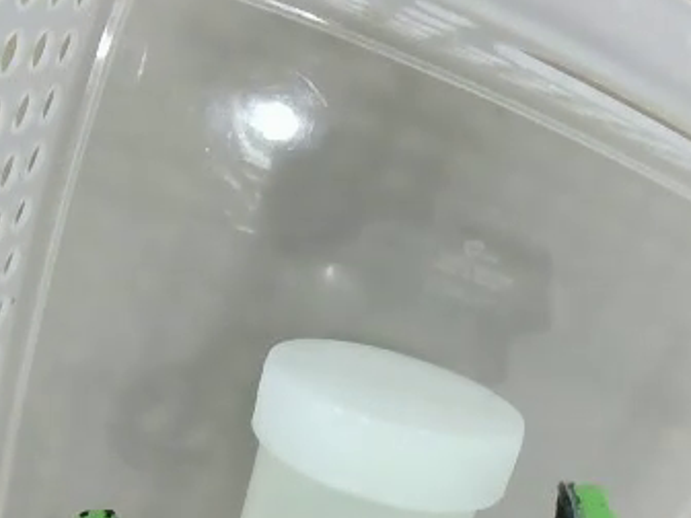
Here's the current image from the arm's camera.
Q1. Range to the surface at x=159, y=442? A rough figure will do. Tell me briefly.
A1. The surface at x=159, y=442 is at a depth of 7 in.

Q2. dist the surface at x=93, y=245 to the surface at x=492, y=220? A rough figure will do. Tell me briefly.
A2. Measured in 3D, the distance from the surface at x=93, y=245 to the surface at x=492, y=220 is 3 in.

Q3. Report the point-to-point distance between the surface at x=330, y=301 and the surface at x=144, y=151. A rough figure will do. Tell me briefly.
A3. The surface at x=144, y=151 lies at a distance from the surface at x=330, y=301 of about 2 in.

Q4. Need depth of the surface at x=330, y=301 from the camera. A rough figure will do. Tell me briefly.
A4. The camera sees the surface at x=330, y=301 at a depth of 7 in.

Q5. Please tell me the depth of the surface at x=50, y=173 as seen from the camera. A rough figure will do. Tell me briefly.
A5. The surface at x=50, y=173 sits 6 in from the camera.

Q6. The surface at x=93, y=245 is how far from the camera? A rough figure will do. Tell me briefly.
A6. In this image, the depth of the surface at x=93, y=245 is roughly 6 in.

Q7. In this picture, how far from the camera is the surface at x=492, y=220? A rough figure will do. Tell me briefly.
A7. The surface at x=492, y=220 appears at a camera distance of 6 in.

